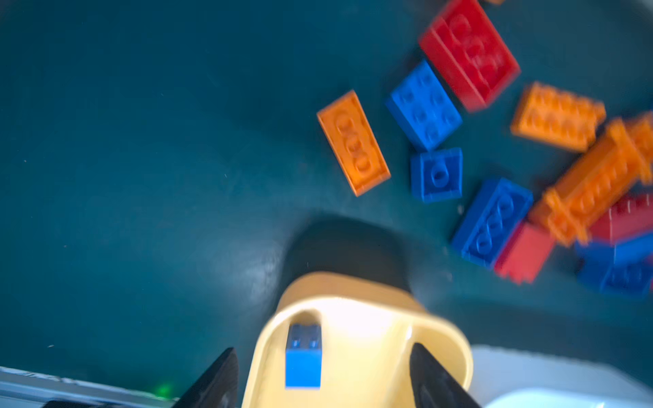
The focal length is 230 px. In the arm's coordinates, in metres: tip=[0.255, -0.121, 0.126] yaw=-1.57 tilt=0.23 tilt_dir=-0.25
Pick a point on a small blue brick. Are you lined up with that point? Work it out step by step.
Small blue brick: pixel (436, 167)
Spot straight below the gripper: (312, 247)
Gap right in the picture: about 0.096 m
Gap up in the picture: about 0.067 m
Picture right, in the arm's axes = (cos(yaw), sin(yaw)) = (cos(-1.57), sin(-1.57)) = (0.001, -1.000)
Picture up, in the arm's axes = (-sin(yaw), cos(yaw)) = (1.000, 0.001)
Move = gap right * picture right + gap up * picture up = 0.096 * (0.001, -1.000) + 0.067 * (1.000, 0.001) = (0.067, -0.096) m
New position = tip + move = (0.255, -0.121) + (0.067, -0.096) = (0.322, -0.217) m
Length of the move = sqrt(0.067^2 + (-0.096)^2) = 0.117 m
Lined up (within 0.02 m)? 0.117 >= 0.02, so no
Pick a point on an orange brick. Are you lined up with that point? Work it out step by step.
Orange brick: pixel (343, 121)
Spot straight below the gripper: (312, 247)
Gap right in the picture: about 0.024 m
Gap up in the picture: about 0.099 m
Picture right, in the arm's axes = (cos(yaw), sin(yaw)) = (cos(-1.57), sin(-1.57)) = (0.001, -1.000)
Picture up, in the arm's axes = (-sin(yaw), cos(yaw)) = (1.000, 0.001)
Move = gap right * picture right + gap up * picture up = 0.024 * (0.001, -1.000) + 0.099 * (1.000, 0.001) = (0.099, -0.024) m
New position = tip + move = (0.255, -0.121) + (0.099, -0.024) = (0.354, -0.145) m
Length of the move = sqrt(0.099^2 + (-0.024)^2) = 0.102 m
Lined up (within 0.02 m)? 0.102 >= 0.02, so no
